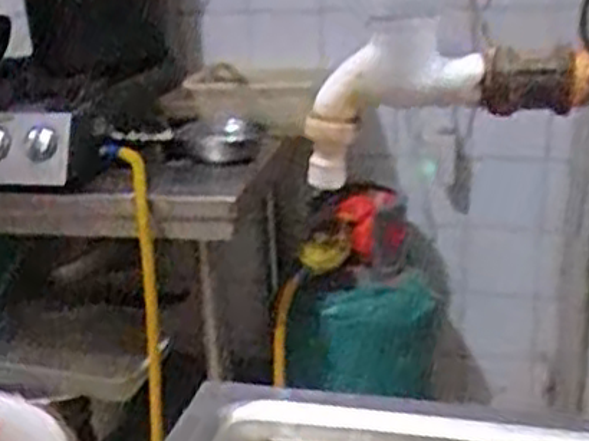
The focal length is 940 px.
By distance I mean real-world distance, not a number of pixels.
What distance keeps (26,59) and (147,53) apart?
1.037ft

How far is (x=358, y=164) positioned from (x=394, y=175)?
0.318 feet

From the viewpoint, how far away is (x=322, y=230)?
5.935ft

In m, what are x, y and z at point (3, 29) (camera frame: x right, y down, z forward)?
(-0.594, -0.390, 1.919)

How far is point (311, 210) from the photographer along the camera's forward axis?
1.818 meters

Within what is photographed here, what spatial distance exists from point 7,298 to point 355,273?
65.6cm

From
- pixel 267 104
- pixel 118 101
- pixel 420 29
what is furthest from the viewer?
pixel 118 101

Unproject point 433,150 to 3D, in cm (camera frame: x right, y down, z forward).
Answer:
(27.5, -14.0, 189.5)

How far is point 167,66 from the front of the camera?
74.00 inches

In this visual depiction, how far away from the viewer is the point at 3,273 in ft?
5.637

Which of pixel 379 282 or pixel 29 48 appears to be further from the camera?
pixel 29 48

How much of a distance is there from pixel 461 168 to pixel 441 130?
4.18 inches

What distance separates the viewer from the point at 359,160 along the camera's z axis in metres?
2.053

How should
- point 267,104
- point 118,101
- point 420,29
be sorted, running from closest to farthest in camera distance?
point 420,29
point 267,104
point 118,101

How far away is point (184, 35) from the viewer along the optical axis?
1.948 m

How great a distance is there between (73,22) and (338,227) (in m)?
0.725

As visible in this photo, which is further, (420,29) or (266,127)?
(266,127)

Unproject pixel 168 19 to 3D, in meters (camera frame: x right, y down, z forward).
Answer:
(-0.262, -0.419, 1.970)

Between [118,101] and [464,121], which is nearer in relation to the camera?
[464,121]

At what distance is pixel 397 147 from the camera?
195.7 cm

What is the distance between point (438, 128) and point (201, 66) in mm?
480

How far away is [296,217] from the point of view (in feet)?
5.953

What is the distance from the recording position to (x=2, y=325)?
1.774 metres
